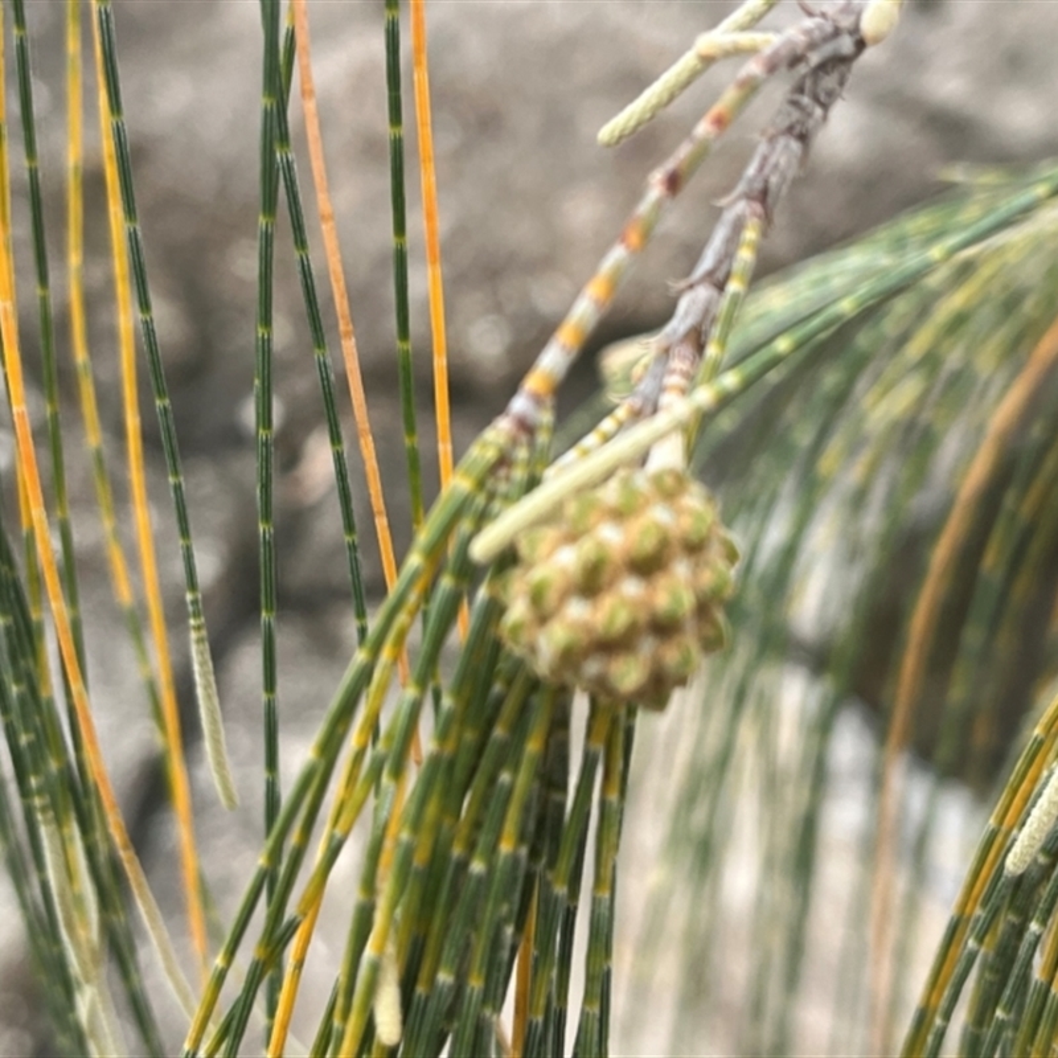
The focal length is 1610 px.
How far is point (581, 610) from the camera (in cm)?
8.4
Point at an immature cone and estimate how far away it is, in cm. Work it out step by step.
Pixel: (622, 587)
Edges: (542, 677), (706, 492)
Apparent span = sqrt((706 - 542)^2 + (677 - 492)^2) = 247 px
Physical span: about 1.3 cm
Depth = focal length * physical span / apparent span = 1610 * 1.3 / 247 = 8.5 cm
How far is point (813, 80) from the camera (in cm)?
9.9
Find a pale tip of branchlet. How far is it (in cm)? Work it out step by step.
Pixel: (212, 718)
Edges: (195, 627), (228, 807)
Apparent span = sqrt((228 - 195)^2 + (807 - 627)^2) = 183 px
Physical span: about 1.2 cm
Depth = focal length * physical span / apparent span = 1610 * 1.2 / 183 = 10.6 cm
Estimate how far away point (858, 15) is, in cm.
10.0
